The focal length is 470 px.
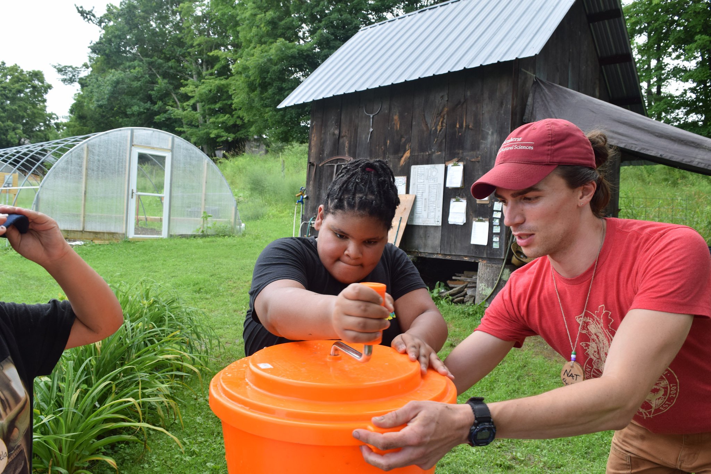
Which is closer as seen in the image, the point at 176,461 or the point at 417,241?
the point at 176,461

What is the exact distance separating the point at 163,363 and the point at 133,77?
29259mm

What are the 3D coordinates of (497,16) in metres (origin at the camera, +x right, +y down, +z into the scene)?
(2.19, -3.40, 7.19)

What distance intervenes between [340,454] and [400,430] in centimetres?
14

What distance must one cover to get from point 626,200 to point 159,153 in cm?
1167

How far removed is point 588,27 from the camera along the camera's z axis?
7859 millimetres

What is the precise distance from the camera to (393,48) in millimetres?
8125

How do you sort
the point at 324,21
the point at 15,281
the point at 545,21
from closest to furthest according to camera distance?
1. the point at 545,21
2. the point at 15,281
3. the point at 324,21

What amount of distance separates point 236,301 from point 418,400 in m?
6.16

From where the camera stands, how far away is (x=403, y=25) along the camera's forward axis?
29.2 feet

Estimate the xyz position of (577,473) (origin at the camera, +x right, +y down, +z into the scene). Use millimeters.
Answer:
(1434, 1525, 3020)

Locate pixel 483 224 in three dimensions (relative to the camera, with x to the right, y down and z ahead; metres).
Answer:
(1.74, -0.17, 6.39)

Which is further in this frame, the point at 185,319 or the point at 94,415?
the point at 185,319

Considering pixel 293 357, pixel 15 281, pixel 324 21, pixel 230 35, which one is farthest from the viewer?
pixel 230 35

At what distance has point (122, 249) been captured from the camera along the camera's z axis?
1053cm

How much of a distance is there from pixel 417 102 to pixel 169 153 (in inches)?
317

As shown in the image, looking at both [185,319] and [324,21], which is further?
[324,21]

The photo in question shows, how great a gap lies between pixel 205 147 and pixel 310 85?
19.5 metres

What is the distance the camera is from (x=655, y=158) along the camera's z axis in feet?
16.2

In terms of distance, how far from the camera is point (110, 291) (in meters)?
1.72

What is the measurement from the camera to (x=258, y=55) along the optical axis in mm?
16375

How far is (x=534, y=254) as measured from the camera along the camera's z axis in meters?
1.73

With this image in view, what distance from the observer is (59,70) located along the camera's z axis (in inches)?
1366
